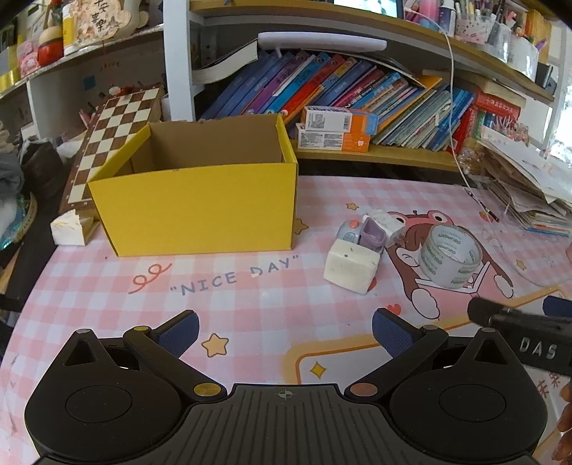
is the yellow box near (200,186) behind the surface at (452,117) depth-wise no
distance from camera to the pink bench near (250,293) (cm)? roughly 28.4cm
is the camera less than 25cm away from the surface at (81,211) no
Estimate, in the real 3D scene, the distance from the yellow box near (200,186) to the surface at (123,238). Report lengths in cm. roughly 13.2cm
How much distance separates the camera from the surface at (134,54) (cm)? roughly 50.3cm
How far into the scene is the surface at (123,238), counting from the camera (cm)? roughly 29.2cm
